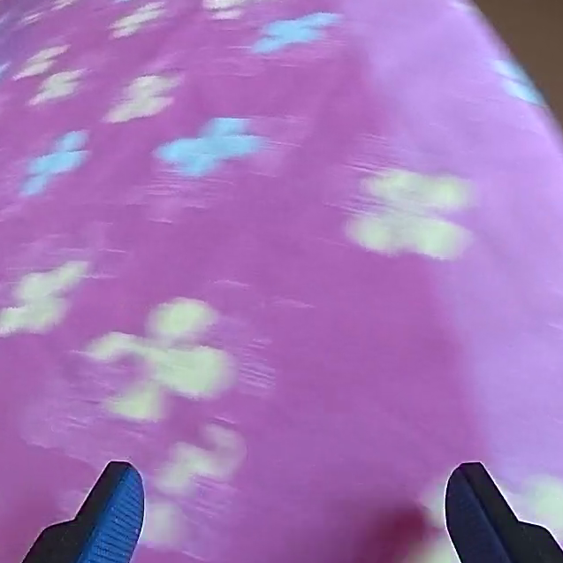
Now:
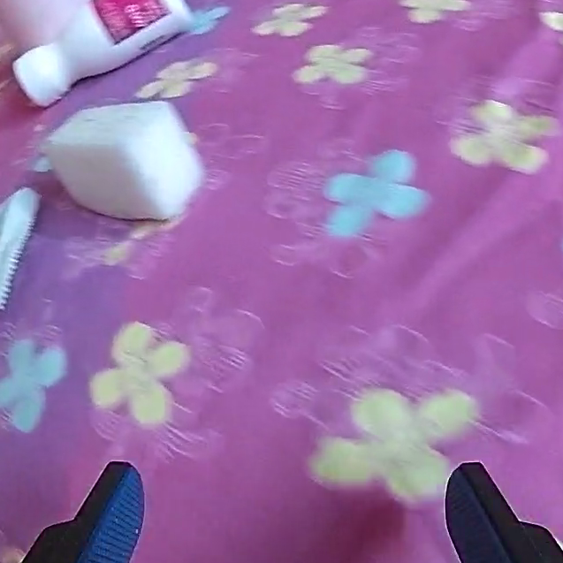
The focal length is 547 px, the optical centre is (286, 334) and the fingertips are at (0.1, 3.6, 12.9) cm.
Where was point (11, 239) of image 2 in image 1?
out of view
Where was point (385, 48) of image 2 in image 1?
[96, 64]
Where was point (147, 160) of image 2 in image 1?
out of view
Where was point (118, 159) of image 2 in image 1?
out of view
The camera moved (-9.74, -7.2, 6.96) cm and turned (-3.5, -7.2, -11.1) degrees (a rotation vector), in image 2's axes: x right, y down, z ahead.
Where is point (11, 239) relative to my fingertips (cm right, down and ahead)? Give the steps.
Same point in image 1: out of view, so can't triangulate
Depth by eye ≈ 22.0 cm
Right of the camera ≈ -12.3 cm
Down from the camera ≈ -4.3 cm
From the fingertips = (right, down, depth) - fingertips = (-12.3, -4.3, 22.0) - (0.1, 3.6, 12.9) = (-12.4, -7.9, 9.1) cm
Between the fingers? no
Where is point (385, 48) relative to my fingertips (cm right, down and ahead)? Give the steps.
Same point in image 1: (96, 64)
Lens distortion: too large to triangulate
Depth by eye ≈ 23.7 cm
Right of the camera ≈ 4.8 cm
Down from the camera ≈ -14.0 cm
From the fingertips = (right, down, depth) - fingertips = (4.8, -14.0, 23.7) - (0.1, 3.6, 12.9) = (4.7, -17.6, 10.8) cm
Between the fingers? no
